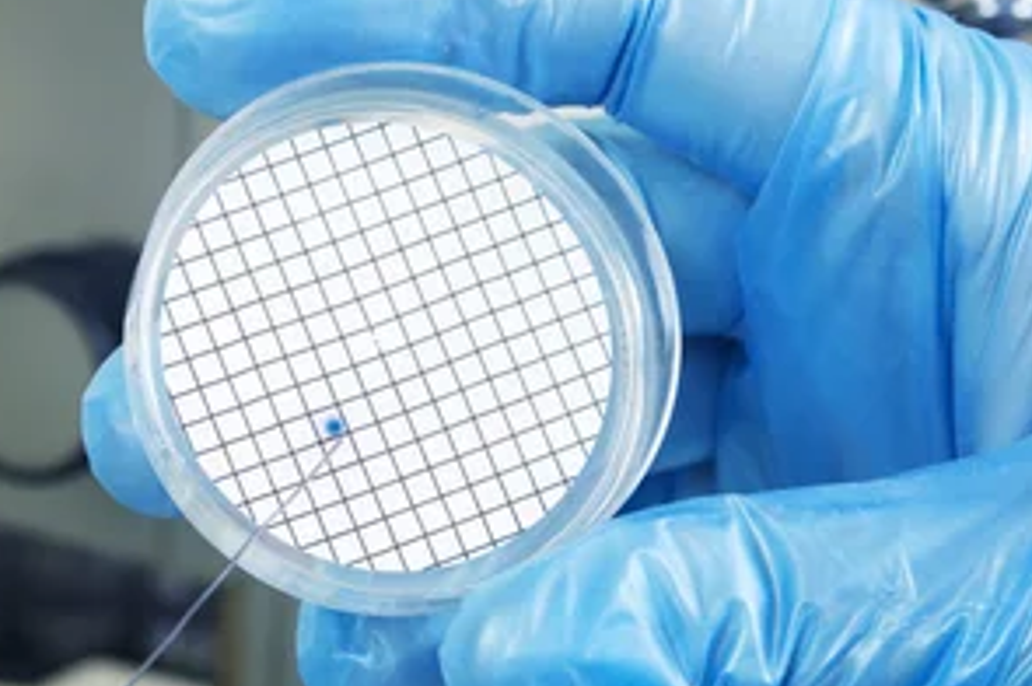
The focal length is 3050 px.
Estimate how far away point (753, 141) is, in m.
0.307
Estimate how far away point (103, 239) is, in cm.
38.6
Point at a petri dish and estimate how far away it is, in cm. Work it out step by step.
Pixel: (400, 337)
Opposite edges: (148, 449), (645, 225)
Span in the image = √((645 − 148)² + (449 − 225)²) = 545 px
Physical span ≈ 5.3 cm
Depth = focal length × physical span ÷ span in the image = 3050 × 5.3 ÷ 545 = 29.7 cm
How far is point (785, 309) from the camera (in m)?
0.315
